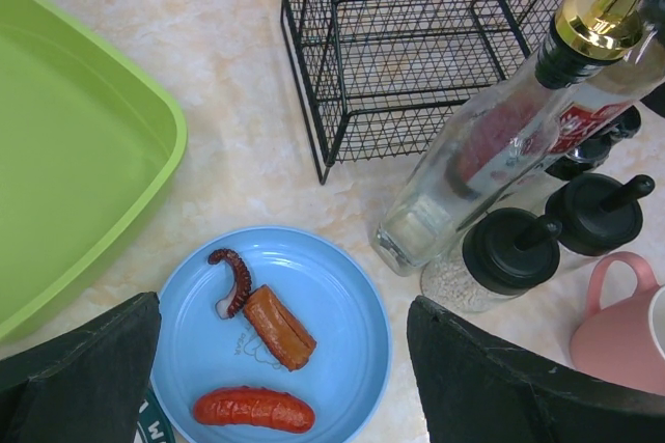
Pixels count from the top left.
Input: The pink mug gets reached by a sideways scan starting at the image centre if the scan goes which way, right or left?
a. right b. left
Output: a
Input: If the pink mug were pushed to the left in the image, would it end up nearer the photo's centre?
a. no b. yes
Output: b
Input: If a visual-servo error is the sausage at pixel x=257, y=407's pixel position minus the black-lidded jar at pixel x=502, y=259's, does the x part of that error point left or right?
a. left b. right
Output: a
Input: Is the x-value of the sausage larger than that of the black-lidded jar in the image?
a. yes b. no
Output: b
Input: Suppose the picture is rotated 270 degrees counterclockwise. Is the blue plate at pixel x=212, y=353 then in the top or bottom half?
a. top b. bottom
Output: a
